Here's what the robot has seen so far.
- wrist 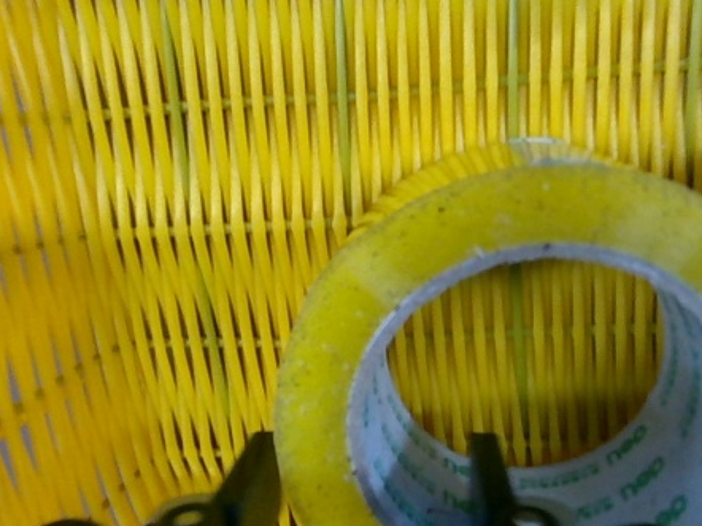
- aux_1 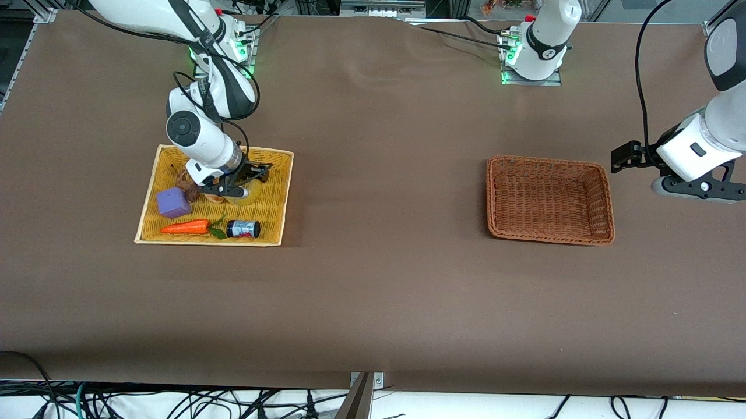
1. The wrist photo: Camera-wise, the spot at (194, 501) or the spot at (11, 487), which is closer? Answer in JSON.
{"value": "spot at (194, 501)"}
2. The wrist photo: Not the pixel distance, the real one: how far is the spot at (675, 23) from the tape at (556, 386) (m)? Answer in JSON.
{"value_m": 0.100}
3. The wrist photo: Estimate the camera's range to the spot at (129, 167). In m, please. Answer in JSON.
{"value_m": 0.179}
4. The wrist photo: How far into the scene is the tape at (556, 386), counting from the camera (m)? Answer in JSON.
{"value_m": 0.170}
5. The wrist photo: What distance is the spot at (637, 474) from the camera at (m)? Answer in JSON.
{"value_m": 0.149}
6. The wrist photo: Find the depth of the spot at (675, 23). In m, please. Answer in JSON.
{"value_m": 0.139}
